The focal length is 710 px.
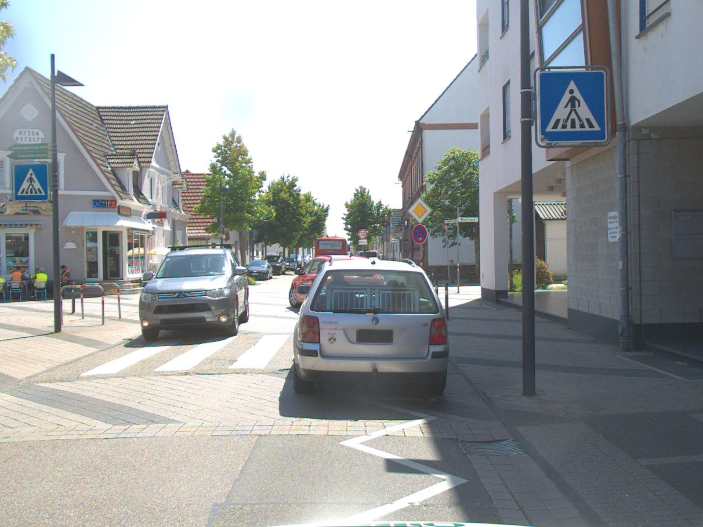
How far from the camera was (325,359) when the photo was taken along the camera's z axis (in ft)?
22.9

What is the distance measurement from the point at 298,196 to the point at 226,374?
6042 centimetres

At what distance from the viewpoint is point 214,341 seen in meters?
13.0

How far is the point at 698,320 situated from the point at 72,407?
8608 millimetres

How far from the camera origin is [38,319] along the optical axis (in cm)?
1889

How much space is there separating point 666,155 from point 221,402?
7272 millimetres

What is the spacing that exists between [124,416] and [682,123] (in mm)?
8563

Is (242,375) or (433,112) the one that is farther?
(433,112)

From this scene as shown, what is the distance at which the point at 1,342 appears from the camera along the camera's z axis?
1433cm

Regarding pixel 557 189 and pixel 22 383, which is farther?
pixel 557 189

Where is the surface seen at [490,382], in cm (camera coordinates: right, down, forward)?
(165, 134, 836)

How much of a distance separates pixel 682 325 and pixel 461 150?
27.8m

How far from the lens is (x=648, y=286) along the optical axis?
33.7 ft

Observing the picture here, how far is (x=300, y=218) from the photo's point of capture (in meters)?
68.1

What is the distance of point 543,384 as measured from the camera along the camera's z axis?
8.09 meters

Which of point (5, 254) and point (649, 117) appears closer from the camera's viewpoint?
point (649, 117)

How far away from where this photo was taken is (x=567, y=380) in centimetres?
834

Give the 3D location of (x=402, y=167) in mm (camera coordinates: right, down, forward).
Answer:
(4861, -8706, 67744)

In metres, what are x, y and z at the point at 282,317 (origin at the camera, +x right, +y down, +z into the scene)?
(-1.71, 1.28, 17.75)

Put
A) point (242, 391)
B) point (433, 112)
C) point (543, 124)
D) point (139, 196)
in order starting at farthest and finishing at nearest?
point (433, 112)
point (139, 196)
point (242, 391)
point (543, 124)

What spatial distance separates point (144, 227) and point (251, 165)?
1186 centimetres

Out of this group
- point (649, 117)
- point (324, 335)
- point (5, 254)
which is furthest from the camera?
point (5, 254)

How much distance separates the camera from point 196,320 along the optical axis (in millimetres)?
13369
